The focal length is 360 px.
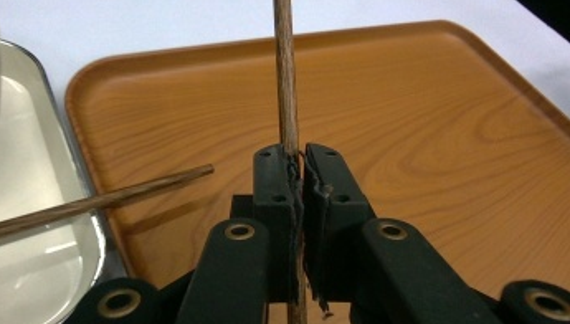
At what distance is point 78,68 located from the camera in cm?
19.6

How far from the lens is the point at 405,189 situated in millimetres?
225

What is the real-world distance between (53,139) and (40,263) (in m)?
0.056

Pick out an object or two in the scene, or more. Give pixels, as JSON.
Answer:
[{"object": "chopstick", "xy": [285, 65]}]

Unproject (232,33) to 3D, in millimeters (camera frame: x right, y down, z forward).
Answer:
(-39, -94, 261)

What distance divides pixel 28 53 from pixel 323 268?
0.177 m

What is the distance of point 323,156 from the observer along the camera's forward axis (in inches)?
3.94

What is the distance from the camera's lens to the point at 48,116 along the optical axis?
0.160 metres

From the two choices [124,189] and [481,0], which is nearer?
[124,189]

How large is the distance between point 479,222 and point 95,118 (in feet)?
0.766

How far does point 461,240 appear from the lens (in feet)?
0.711

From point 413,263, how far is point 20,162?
167mm

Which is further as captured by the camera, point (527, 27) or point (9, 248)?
point (527, 27)

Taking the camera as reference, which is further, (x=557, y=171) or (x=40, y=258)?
(x=557, y=171)

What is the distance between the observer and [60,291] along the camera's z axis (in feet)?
0.428

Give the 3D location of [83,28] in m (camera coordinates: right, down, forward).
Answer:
(-0.125, -0.083, 0.214)

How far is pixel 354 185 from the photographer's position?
0.282 feet

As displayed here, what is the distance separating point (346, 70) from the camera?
0.908ft
